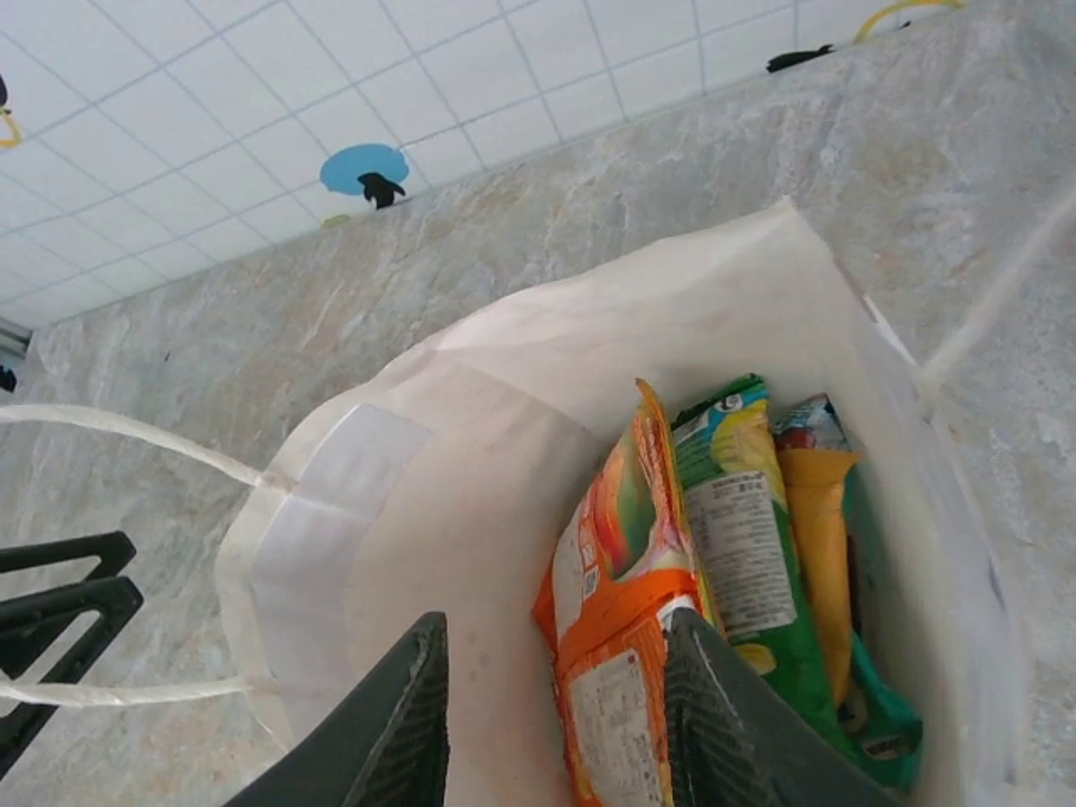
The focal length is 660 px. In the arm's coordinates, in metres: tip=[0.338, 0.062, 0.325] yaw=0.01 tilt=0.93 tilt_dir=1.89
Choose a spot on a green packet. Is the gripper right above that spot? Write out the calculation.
Green packet: pixel (727, 458)
Going straight down, the gripper lands at: (775, 681)
Offset right in the image ≈ 0.006 m (measured parallel to the ground, though from here the point appears left of the landing spot)
Offset up in the image ≈ 0.081 m
Image right, in the arm's axes = (cos(yaw), sin(yaw)) = (cos(0.01), sin(0.01)) = (1.000, 0.010)
Image up, in the arm's axes = (-sin(yaw), cos(yaw)) = (-0.010, 1.000)
Move = offset right * image right + offset up * image up = 0.006 * (1.000, 0.010) + 0.081 * (-0.010, 1.000) = (0.005, 0.081) m
New position = tip + move = (0.338, 0.062) + (0.005, 0.081) = (0.343, 0.143) m
Length of the move = sqrt(0.005^2 + 0.081^2) = 0.081 m
Lined up (within 0.02 m)? 0.081 >= 0.02, so no
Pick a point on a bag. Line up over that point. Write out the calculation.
Bag: pixel (439, 478)
Going straight down, the gripper lands at: (775, 681)
Offset right in the image ≈ -0.098 m
Offset up in the image ≈ 0.071 m
Image right, in the arm's axes = (cos(yaw), sin(yaw)) = (cos(0.01), sin(0.01)) = (1.000, 0.010)
Image up, in the arm's axes = (-sin(yaw), cos(yaw)) = (-0.010, 1.000)
Move = offset right * image right + offset up * image up = -0.098 * (1.000, 0.010) + 0.071 * (-0.010, 1.000) = (-0.099, 0.070) m
New position = tip + move = (0.338, 0.062) + (-0.099, 0.070) = (0.239, 0.132) m
Length of the move = sqrt((-0.099)^2 + 0.070^2) = 0.121 m
Lined up before moving (within 0.02 m)? 0.121 >= 0.02, so no
